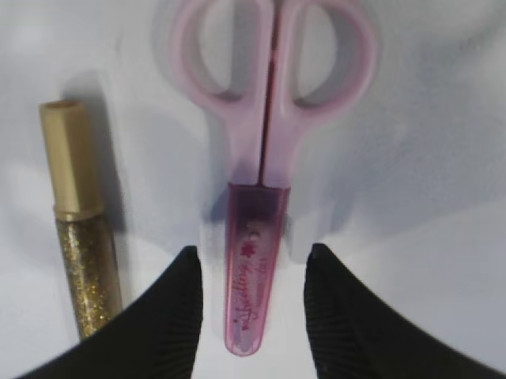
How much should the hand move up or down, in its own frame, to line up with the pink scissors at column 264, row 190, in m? up 0.022 meters
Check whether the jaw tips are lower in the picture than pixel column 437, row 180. yes
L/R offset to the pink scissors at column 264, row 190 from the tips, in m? right 0.004 meters
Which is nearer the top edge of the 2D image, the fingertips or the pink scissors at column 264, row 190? the pink scissors at column 264, row 190
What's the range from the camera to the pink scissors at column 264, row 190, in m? 0.114 meters
